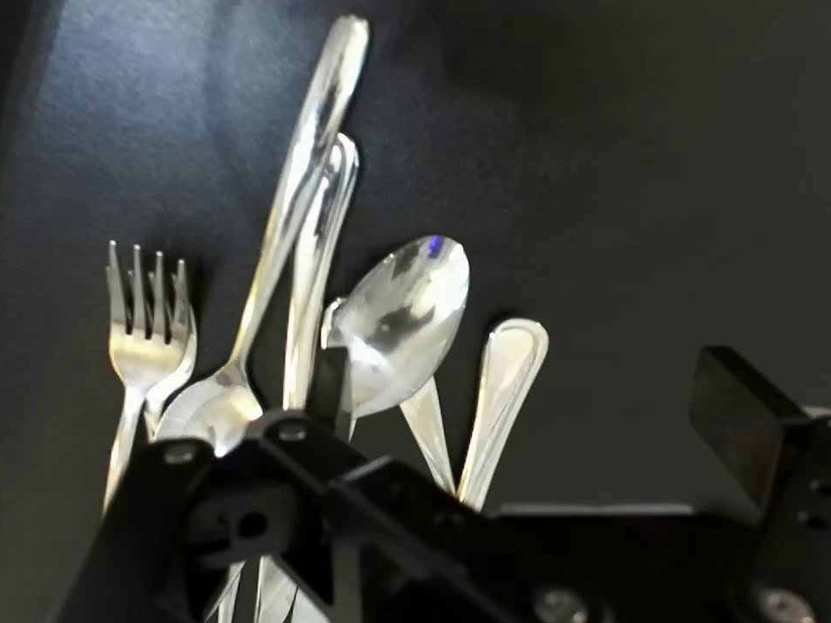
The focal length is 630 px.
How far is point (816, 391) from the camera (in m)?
0.26
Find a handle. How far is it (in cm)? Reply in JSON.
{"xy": [518, 343], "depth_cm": 23.4}
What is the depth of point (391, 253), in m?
0.22
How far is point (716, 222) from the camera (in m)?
0.22
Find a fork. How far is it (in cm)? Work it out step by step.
Position in the image: (148, 349)
Opposite edges: (117, 374), (188, 375)
Span in the image = √((188 - 117)² + (375 - 374)²) = 71 px
Actual span ≈ 2.4 cm
Distance from the camera = focal length × actual span / span in the image = 630 × 2.4 / 71 = 21.3 cm
